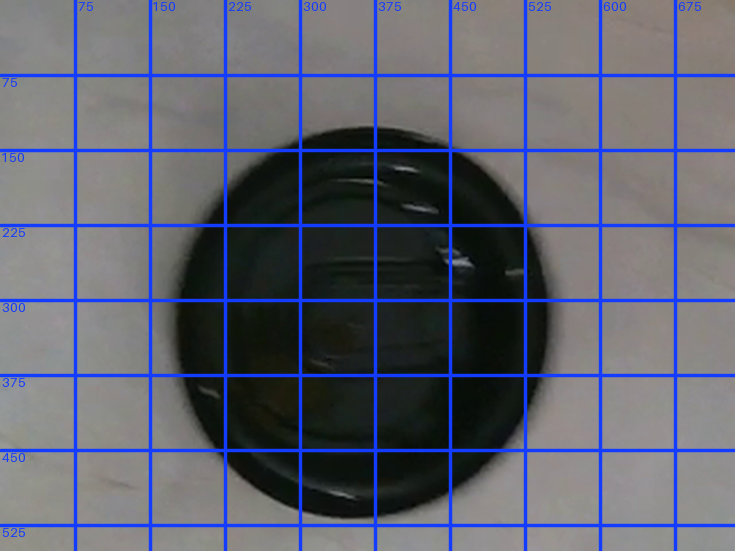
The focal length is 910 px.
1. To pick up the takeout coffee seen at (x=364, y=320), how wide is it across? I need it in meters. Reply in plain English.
The real-world width of the takeout coffee seen at (x=364, y=320) is close to 0.088 m.
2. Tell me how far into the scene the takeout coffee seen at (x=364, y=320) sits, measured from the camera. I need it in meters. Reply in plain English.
From where the picture was taken, the takeout coffee seen at (x=364, y=320) is about 0.226 m away.
